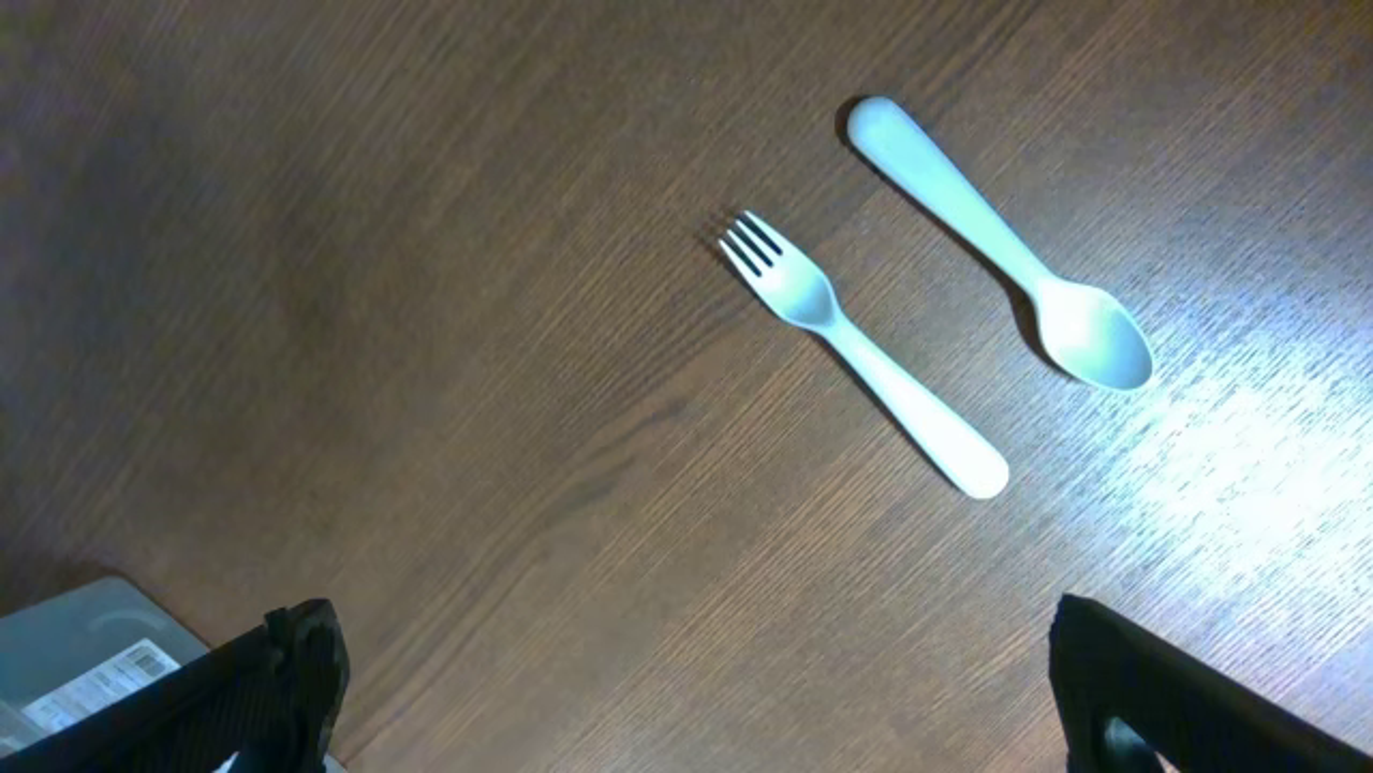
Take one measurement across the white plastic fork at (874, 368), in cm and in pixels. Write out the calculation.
Actual span ≈ 16.1 cm
Edges: (731, 225), (998, 492)
Apparent span = √((998 - 731)² + (492 - 225)²) = 378 px
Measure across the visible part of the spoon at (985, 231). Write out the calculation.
Actual span ≈ 16.1 cm
Edges: (859, 104), (1139, 385)
Apparent span = √((1139 - 859)² + (385 - 104)²) = 397 px
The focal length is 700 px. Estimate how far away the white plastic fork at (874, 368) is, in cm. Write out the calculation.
Distance from the camera = focal length · actual span / apparent span = 700 · 16.1 / 378 = 29.8 cm
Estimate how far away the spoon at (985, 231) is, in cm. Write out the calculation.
Distance from the camera = focal length · actual span / apparent span = 700 · 16.1 / 397 = 28.4 cm
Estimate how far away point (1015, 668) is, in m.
0.32
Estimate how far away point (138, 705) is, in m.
0.07
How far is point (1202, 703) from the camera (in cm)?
6.8
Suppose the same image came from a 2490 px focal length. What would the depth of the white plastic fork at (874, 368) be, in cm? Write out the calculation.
Distance from the camera = focal length · actual span / apparent span = 2490 · 16.1 / 378 = 106.1 cm
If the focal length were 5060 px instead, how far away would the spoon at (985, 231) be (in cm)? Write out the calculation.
Distance from the camera = focal length · actual span / apparent span = 5060 · 16.1 / 397 = 205.2 cm
